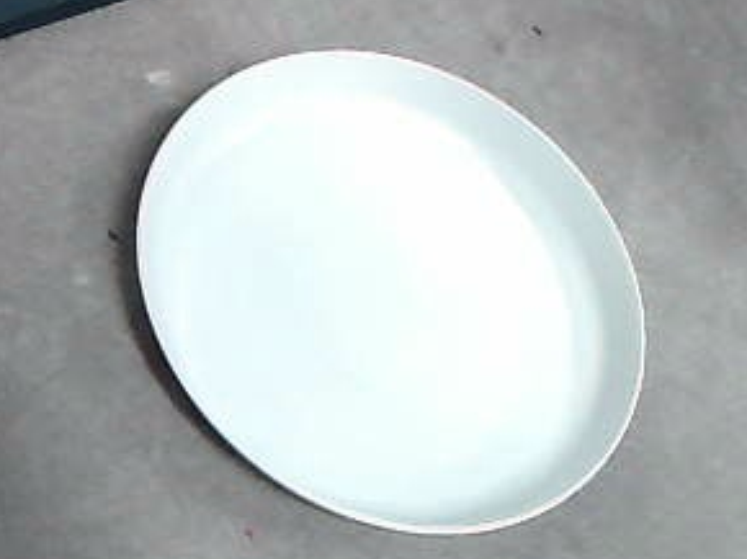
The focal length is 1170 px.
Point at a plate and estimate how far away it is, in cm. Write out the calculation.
Pixel: (392, 297)
Edges: (200, 101), (584, 485)
Apparent size = √((584 - 200)² + (485 - 101)²) = 543 px
Physical size ≈ 18.9 cm
Depth = focal length · physical size / apparent size = 1170 · 18.9 / 543 = 40.7 cm
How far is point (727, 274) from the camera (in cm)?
48.5
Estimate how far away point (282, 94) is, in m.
0.426
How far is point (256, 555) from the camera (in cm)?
36.6
